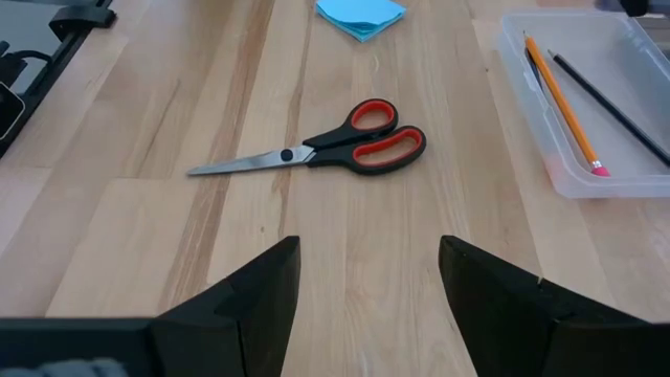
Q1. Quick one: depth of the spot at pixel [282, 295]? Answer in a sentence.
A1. In this image, the depth of the spot at pixel [282, 295] is roughly 8.3 centimetres.

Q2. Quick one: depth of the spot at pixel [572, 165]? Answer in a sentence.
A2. In this image, the depth of the spot at pixel [572, 165] is roughly 25.2 centimetres.

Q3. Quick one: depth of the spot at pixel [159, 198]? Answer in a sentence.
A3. In this image, the depth of the spot at pixel [159, 198] is roughly 25.6 centimetres.

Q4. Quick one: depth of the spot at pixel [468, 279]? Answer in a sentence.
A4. In this image, the depth of the spot at pixel [468, 279] is roughly 8.6 centimetres.

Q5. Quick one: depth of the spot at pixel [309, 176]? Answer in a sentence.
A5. In this image, the depth of the spot at pixel [309, 176] is roughly 27.3 centimetres.

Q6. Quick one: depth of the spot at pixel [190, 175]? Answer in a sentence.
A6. In this image, the depth of the spot at pixel [190, 175] is roughly 26.8 centimetres.

